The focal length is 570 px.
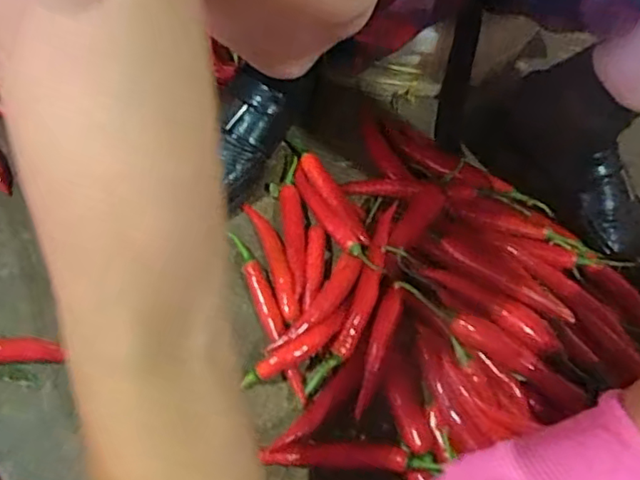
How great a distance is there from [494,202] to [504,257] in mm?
57

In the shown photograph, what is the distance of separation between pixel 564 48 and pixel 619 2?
1.078 ft

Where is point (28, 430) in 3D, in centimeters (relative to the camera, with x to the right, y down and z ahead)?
(-23.6, 15.5, 42.5)

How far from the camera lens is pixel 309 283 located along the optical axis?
1.668 feet

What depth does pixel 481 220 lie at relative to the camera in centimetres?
55.9

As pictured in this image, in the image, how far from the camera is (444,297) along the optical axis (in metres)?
0.467

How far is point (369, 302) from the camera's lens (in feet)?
1.617

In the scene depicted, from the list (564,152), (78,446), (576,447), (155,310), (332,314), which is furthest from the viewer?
(564,152)

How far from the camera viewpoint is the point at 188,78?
185 millimetres

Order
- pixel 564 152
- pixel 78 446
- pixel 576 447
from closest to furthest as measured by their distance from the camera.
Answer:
pixel 576 447 → pixel 78 446 → pixel 564 152

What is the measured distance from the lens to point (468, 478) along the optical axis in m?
0.332

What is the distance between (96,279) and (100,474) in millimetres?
78

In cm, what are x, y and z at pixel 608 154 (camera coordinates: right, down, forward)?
(24.6, -7.2, 54.8)

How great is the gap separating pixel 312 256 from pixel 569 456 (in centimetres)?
26.9

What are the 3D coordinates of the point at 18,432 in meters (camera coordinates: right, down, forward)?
(-0.244, 0.156, 0.423)

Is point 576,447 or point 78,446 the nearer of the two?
point 576,447

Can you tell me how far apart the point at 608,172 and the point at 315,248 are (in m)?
0.265

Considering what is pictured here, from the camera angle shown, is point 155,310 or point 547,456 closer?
point 155,310

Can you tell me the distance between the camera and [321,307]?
494 mm

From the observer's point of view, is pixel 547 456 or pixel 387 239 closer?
pixel 547 456

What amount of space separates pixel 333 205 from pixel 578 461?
308mm

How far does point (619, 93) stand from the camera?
0.516 metres

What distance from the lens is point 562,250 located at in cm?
53.6
